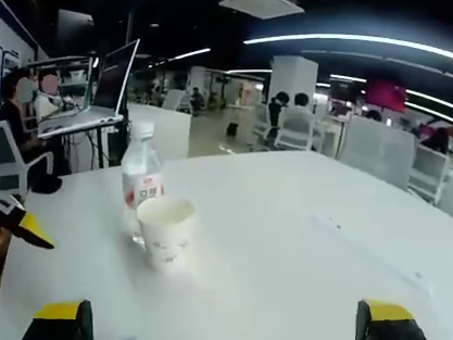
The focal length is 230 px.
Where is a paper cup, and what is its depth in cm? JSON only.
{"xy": [166, 218], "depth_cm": 25.8}
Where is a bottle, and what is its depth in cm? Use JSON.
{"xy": [141, 178], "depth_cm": 28.6}
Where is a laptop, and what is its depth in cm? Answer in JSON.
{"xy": [115, 70], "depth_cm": 61.9}
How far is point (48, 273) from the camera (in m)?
0.244
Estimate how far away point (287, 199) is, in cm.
53.4
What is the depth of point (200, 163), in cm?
71.4
